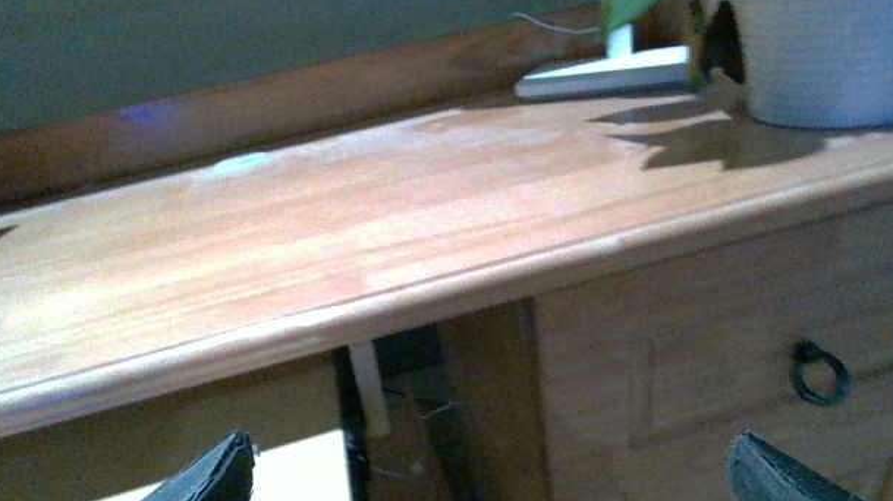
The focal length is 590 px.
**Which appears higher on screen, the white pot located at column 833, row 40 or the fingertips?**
the white pot located at column 833, row 40

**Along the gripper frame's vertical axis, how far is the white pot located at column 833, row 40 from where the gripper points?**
up: 4.0 cm

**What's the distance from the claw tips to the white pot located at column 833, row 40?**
approx. 44.6 cm

